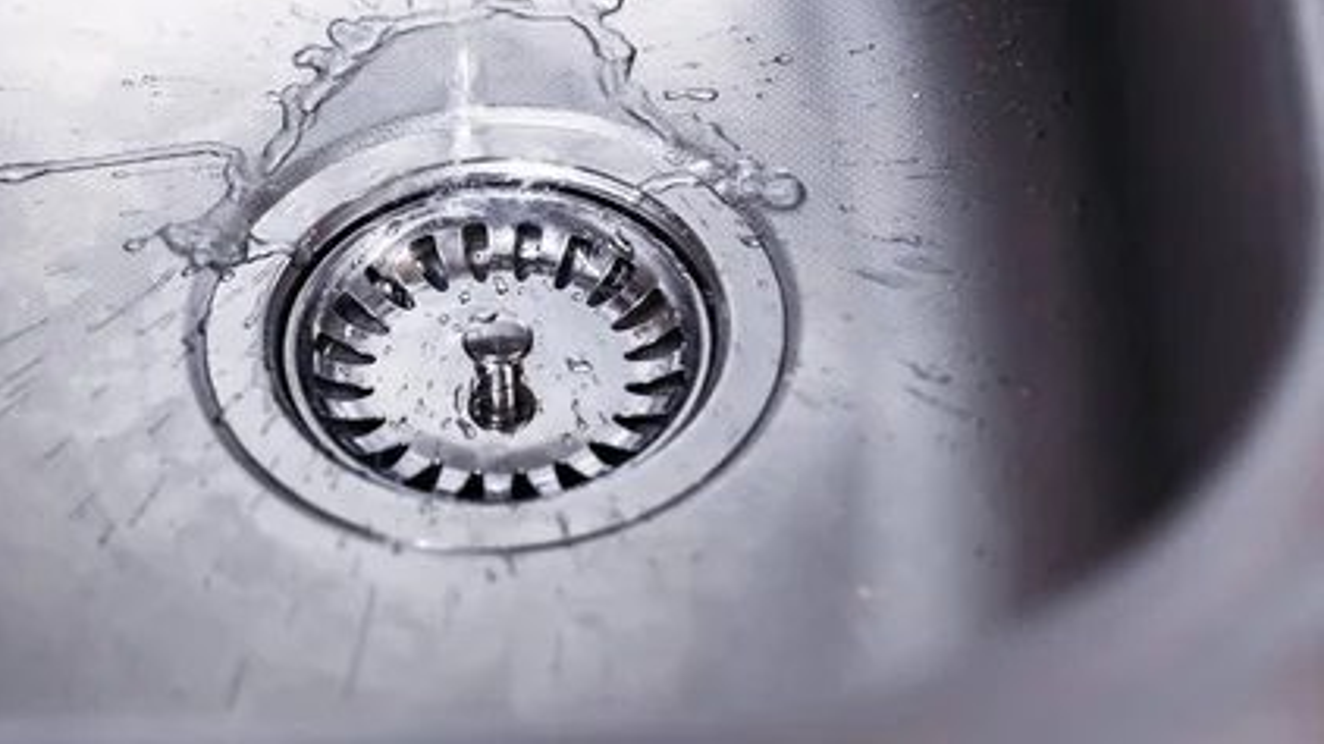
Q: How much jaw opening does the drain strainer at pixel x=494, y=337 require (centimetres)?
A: 11.1
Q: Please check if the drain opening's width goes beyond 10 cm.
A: no
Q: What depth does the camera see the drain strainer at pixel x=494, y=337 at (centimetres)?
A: 75.7
